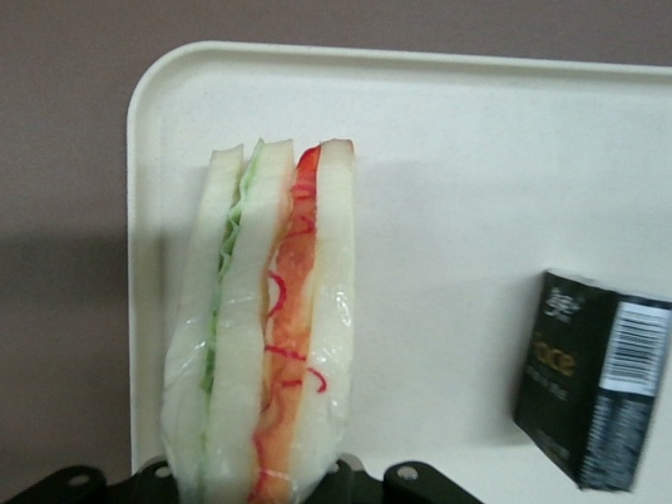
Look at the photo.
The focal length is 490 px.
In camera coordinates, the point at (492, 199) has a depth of 21.7 centimetres.
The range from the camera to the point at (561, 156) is 21.8 centimetres.
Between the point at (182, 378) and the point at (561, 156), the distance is 18.7 centimetres.
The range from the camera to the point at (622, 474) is 17.7 centimetres.
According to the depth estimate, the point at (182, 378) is 11.4 centimetres from the camera.
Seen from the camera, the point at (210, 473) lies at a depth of 10.1 centimetres.
